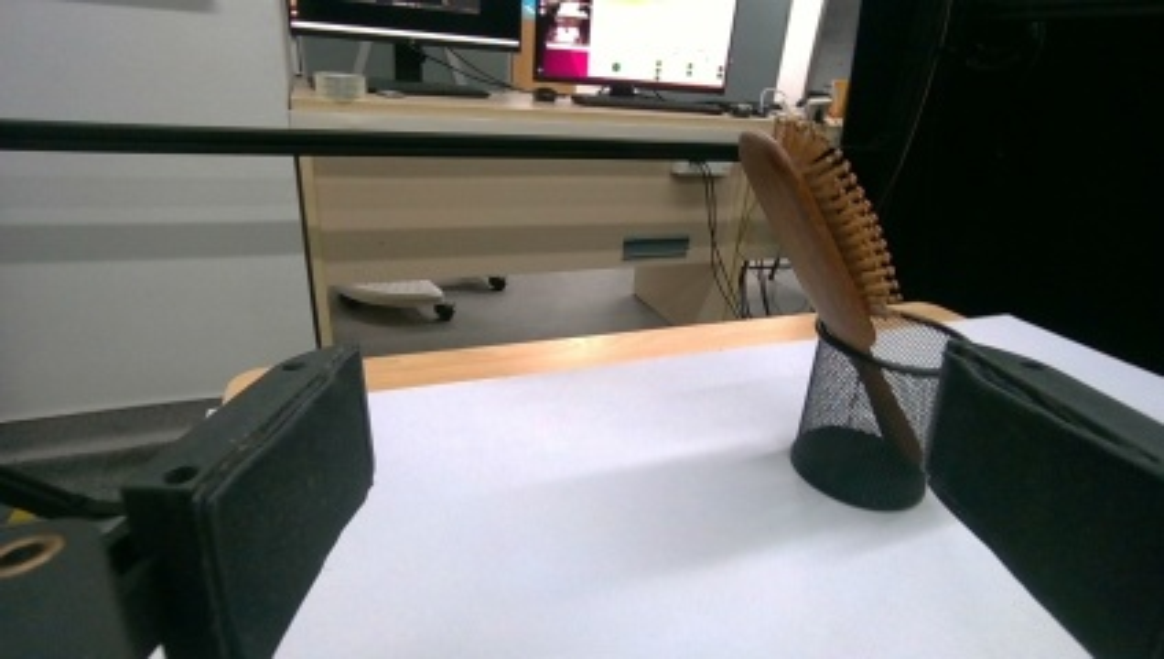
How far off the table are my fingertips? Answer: The fingertips are 179 millimetres off the table.
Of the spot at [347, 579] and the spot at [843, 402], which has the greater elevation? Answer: The one that's higher is the spot at [843, 402].
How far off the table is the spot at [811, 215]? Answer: The spot at [811, 215] is 174 millimetres above the table.
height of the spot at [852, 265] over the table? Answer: The spot at [852, 265] is 149 millimetres above the table.
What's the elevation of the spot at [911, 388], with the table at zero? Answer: The spot at [911, 388] is 83 millimetres above the table.
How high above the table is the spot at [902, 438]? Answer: Measured up from the table, the spot at [902, 438] is at 50 millimetres.
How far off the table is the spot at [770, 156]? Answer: The spot at [770, 156] is 198 millimetres above the table.
